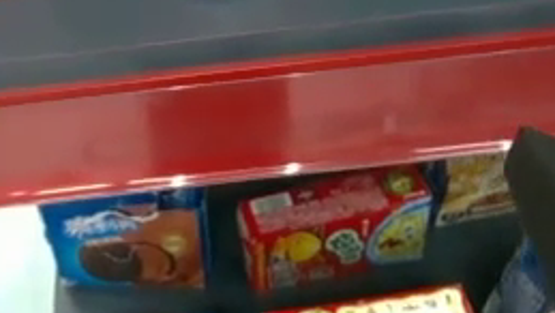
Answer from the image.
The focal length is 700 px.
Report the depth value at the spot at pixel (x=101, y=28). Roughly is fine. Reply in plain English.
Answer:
The depth of the spot at pixel (x=101, y=28) is 23 centimeters.
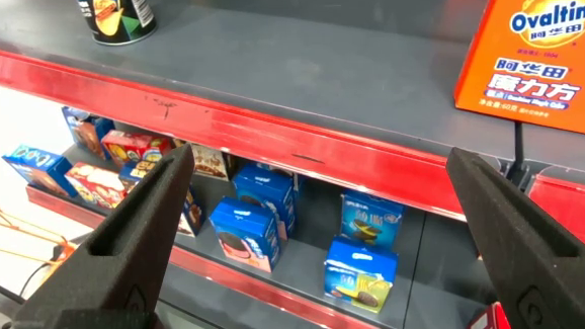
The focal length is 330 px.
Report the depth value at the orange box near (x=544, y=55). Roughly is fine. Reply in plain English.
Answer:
The depth of the orange box near (x=544, y=55) is 20 centimeters.
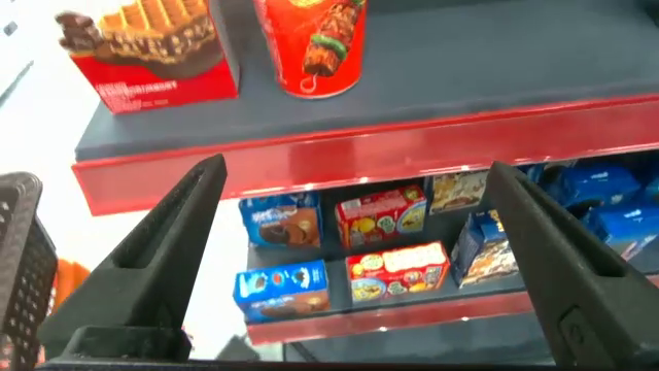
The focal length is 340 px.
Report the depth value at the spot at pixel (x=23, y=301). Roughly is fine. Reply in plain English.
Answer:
The depth of the spot at pixel (x=23, y=301) is 26 centimeters.
